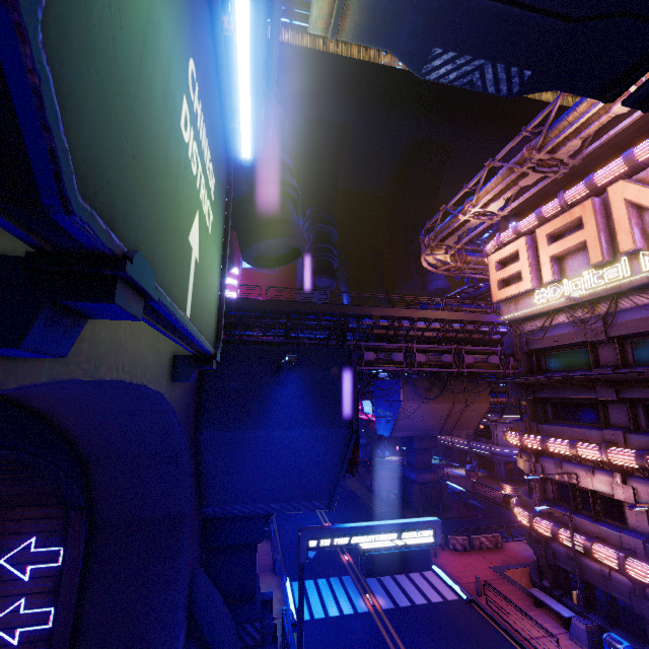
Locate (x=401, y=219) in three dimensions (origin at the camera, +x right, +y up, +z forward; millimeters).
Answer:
(18742, 25693, 79438)

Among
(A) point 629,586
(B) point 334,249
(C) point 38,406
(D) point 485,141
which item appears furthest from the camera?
(D) point 485,141

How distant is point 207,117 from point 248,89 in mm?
1978

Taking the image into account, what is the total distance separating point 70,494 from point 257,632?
8.93 m

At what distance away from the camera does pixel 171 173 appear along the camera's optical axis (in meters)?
3.57

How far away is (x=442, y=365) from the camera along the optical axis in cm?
3070

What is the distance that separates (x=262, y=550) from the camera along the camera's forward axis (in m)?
25.2

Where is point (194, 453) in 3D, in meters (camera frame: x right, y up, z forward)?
(-3.89, -3.86, 9.70)

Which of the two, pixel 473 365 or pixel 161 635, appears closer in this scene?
pixel 161 635

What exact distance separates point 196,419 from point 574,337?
1996cm

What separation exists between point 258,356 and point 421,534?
896cm

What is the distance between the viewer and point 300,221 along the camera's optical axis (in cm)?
7419

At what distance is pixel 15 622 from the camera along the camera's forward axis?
820 centimetres

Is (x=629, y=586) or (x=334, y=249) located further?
(x=334, y=249)

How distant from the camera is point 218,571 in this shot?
41.0 ft

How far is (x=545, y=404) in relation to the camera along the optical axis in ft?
67.0

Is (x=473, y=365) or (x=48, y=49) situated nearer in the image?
(x=48, y=49)

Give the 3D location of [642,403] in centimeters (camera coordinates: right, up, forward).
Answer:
(1508, -373, 1539)

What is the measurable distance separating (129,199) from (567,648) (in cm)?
2477

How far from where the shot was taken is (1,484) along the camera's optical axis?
8.12 m

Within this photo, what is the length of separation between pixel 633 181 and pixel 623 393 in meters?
9.91

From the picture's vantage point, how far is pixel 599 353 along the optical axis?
1728 cm

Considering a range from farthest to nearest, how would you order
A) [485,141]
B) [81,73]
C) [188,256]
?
[485,141], [188,256], [81,73]
